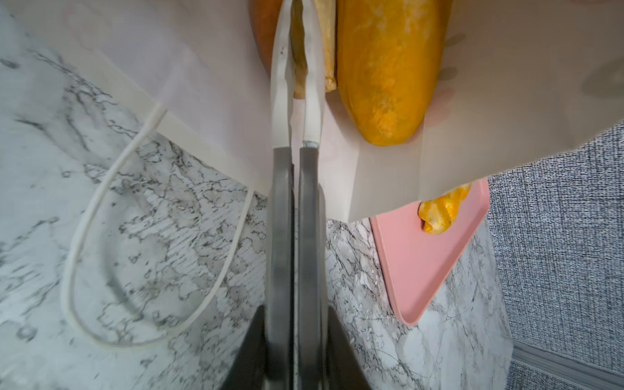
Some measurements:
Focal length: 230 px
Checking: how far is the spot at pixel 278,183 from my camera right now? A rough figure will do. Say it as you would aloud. Eighty-three millimetres.
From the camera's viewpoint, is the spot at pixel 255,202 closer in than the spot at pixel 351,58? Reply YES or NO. NO.
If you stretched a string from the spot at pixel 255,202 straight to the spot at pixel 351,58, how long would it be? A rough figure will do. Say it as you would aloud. One hundred five millimetres.
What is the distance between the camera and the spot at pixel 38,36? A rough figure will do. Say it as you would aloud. Ninety-six millimetres.
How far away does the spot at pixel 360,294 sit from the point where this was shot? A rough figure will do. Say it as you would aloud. Two hundred thirty-nine millimetres.
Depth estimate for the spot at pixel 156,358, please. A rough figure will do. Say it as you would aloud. One hundred twenty-four millimetres.
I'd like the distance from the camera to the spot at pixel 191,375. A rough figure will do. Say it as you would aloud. One hundred thirty-five millimetres.
